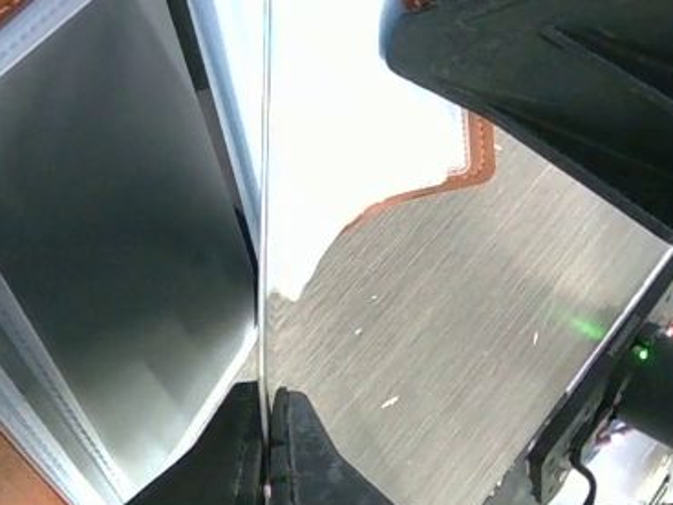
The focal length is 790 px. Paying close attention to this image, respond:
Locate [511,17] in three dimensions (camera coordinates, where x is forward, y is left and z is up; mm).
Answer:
(163, -34, 47)

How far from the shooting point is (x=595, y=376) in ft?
1.578

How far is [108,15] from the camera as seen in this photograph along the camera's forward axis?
0.401ft

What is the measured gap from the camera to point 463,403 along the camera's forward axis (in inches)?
13.41

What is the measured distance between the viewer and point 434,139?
0.203 m

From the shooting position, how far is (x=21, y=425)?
0.436ft

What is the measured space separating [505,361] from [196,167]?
24.5 centimetres

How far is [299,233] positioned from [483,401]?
202 millimetres

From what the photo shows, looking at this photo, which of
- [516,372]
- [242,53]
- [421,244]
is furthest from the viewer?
[516,372]

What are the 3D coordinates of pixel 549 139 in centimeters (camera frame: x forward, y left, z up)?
(17.4, -4.5, 2.4)

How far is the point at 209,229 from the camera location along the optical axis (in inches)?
6.14

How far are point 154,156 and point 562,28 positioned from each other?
0.275ft

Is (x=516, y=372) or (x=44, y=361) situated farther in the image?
(x=516, y=372)

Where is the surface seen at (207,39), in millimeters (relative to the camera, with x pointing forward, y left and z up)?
(140, 23, 37)

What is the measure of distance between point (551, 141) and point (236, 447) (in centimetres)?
10.5

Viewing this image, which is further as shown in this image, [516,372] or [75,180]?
[516,372]

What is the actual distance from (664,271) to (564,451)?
135mm

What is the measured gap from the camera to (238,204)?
6.33 inches

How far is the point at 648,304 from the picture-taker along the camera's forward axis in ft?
1.657

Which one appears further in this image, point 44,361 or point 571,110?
point 571,110

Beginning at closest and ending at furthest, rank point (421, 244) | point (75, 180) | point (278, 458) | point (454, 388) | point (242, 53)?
point (278, 458), point (75, 180), point (242, 53), point (421, 244), point (454, 388)

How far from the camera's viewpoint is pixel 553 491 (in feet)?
1.630
